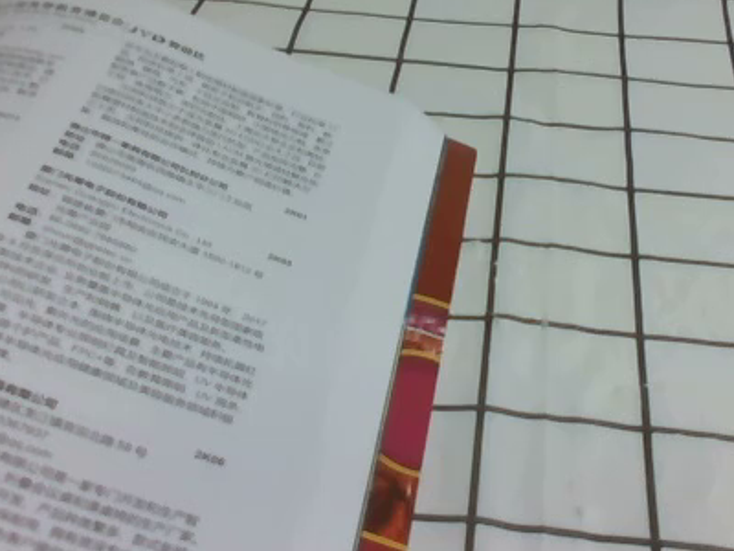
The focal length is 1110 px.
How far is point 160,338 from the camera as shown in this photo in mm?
326

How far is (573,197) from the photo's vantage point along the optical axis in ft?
1.333

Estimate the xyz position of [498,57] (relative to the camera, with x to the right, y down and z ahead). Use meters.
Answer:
(0.057, -0.095, 0.483)

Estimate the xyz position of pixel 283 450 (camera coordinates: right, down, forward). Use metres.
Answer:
(-0.022, 0.047, 0.296)

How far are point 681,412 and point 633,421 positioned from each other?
0.015 meters

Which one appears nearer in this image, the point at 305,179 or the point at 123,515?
the point at 123,515

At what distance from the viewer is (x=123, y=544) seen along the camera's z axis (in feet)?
0.897

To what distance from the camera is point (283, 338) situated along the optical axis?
328 mm

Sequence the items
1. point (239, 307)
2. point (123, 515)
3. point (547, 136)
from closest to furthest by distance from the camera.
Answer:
1. point (123, 515)
2. point (239, 307)
3. point (547, 136)

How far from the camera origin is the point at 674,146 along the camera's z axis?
43.4cm

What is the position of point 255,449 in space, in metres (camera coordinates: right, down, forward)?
(-0.029, 0.046, 0.297)

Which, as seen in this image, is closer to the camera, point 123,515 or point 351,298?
point 123,515

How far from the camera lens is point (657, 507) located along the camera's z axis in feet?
0.988

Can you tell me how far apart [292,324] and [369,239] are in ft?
0.160

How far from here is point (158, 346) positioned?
1.065 feet

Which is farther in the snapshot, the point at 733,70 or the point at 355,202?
the point at 733,70

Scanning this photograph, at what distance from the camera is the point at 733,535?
0.967 feet

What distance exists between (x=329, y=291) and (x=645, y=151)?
0.512 ft

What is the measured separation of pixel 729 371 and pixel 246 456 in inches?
5.98

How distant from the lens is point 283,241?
14.28 inches

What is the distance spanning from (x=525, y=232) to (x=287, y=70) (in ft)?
0.386

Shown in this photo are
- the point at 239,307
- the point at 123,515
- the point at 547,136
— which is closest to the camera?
the point at 123,515

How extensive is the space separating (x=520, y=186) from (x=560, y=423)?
117 mm
